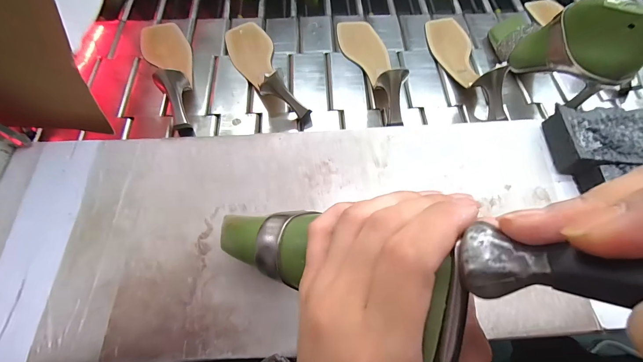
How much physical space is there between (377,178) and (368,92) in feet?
0.634

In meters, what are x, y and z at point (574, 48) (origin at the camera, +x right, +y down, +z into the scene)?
(0.348, -0.183, 0.414)

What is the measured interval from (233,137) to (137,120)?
186 mm

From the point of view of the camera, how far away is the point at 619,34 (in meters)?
0.373

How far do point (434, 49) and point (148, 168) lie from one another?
19.35 inches

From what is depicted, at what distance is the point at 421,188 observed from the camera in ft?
1.173

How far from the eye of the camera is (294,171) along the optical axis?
365mm

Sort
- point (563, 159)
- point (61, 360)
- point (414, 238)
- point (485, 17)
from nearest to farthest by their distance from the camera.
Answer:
point (414, 238) < point (61, 360) < point (563, 159) < point (485, 17)

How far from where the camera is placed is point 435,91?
0.496 meters

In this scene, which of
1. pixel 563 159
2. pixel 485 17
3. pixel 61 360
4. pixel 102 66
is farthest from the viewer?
pixel 485 17

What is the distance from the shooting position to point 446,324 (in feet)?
0.402

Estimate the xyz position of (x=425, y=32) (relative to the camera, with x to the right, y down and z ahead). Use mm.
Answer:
(192, -271, 552)

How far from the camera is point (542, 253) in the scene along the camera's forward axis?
103 mm

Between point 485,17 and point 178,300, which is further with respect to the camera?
point 485,17

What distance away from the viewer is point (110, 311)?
0.965 feet

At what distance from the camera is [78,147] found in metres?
0.372

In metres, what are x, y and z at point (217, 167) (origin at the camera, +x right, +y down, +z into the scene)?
(-0.125, -0.016, 0.363)

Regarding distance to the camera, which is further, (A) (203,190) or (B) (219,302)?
(A) (203,190)

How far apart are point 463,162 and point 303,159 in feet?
0.659

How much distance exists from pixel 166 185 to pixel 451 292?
1.063 ft

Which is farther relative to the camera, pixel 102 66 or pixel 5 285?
pixel 102 66

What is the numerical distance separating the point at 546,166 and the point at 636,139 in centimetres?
10.0

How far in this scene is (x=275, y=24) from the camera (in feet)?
1.846
